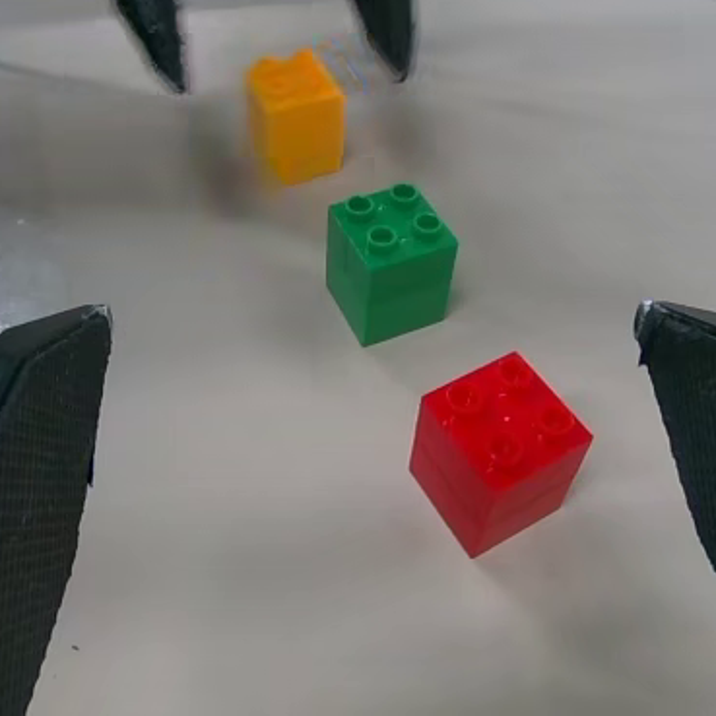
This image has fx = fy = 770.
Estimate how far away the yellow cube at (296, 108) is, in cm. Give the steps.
True size ≈ 4.6 cm
Edges: (292, 56), (303, 181)
Size in the image = √((303 − 292)² + (181 − 56)²) = 125 px
Depth = focal length × true size / size in the image = 770 × 4.6 / 125 = 28.3 cm
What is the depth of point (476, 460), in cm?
17.4
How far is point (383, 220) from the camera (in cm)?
23.0
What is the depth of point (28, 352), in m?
0.077
